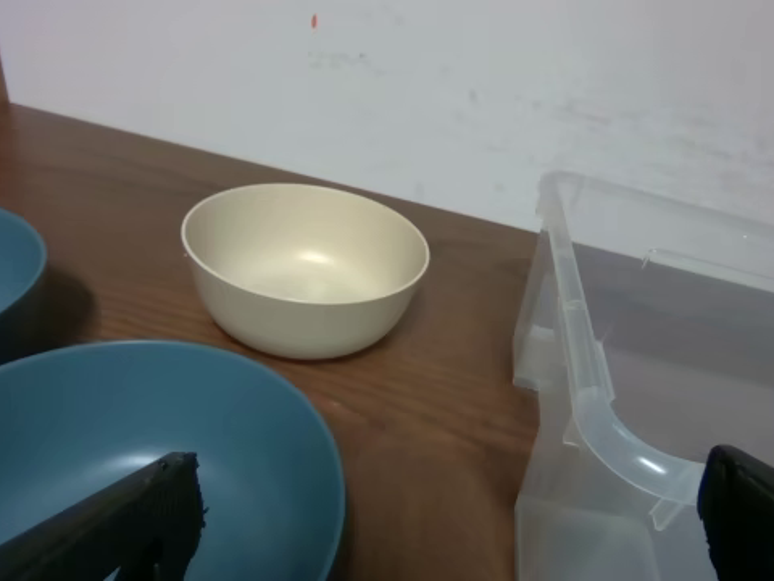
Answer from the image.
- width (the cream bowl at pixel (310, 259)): 15 centimeters.
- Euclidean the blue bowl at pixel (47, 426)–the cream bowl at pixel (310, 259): 23 centimeters.
